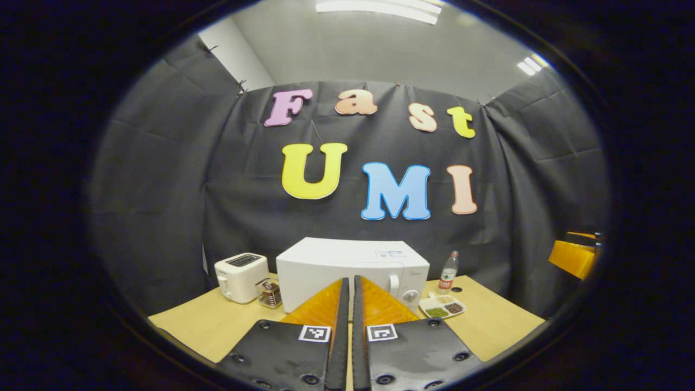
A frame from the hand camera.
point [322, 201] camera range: 83cm
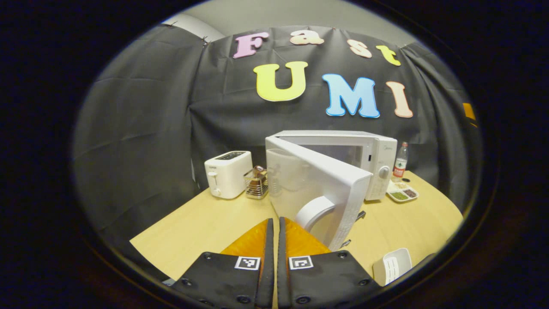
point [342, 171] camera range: 12cm
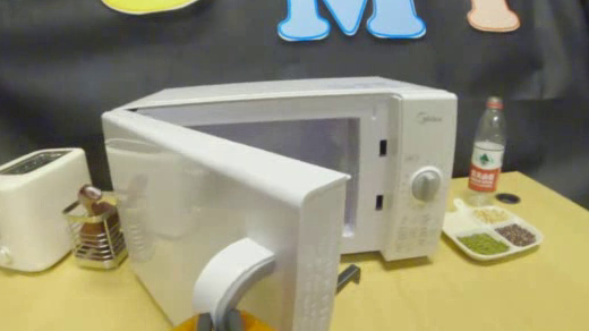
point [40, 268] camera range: 46cm
